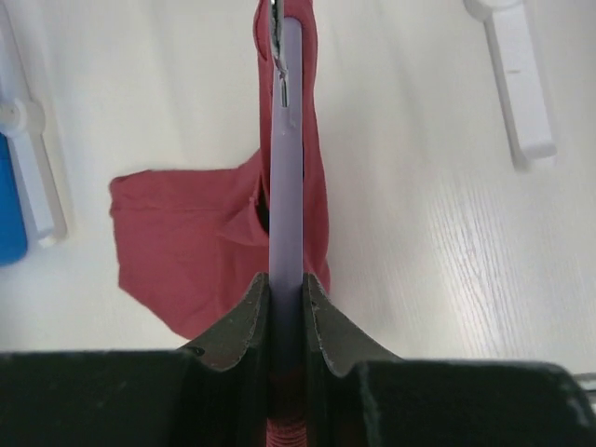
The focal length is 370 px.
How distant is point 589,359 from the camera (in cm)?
35.7

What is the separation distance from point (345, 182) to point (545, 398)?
38.7 cm

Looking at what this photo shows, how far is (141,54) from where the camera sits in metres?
0.472

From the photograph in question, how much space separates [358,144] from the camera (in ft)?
1.330

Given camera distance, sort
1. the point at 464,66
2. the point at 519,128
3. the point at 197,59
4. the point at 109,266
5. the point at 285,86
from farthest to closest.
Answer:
the point at 109,266, the point at 197,59, the point at 464,66, the point at 519,128, the point at 285,86

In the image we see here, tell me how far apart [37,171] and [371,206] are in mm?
455

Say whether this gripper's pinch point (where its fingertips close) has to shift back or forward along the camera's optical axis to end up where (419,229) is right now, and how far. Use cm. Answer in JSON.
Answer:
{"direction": "forward", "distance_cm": 24.4}

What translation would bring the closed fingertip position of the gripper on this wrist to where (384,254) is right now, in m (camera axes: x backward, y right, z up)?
(-0.254, 0.099, -0.011)

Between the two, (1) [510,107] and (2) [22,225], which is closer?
(1) [510,107]

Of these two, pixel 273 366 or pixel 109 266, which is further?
pixel 109 266

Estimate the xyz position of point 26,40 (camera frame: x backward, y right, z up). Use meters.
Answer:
(-0.519, -0.390, 0.268)

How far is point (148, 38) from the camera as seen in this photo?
1.537 feet

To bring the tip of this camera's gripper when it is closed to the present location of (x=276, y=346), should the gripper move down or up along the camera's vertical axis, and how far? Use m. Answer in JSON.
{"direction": "down", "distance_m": 0.018}

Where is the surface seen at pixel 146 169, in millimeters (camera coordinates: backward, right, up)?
(-476, -198, 76)

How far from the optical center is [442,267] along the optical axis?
38.8 centimetres

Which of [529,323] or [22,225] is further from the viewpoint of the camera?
[22,225]

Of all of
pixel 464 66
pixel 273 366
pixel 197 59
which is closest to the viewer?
pixel 273 366

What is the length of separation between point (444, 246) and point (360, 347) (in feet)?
1.125

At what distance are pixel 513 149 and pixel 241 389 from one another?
0.393 meters

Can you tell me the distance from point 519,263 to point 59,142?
60.3 cm

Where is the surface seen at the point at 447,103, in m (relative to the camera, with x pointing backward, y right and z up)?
(-0.380, 0.157, 0.129)

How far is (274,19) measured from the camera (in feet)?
0.450

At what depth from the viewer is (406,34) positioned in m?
0.388

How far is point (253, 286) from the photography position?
0.121m

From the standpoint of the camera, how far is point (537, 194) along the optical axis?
36.3 centimetres

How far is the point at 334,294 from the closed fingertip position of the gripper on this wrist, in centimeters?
28.0

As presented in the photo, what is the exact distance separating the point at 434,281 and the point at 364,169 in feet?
0.468
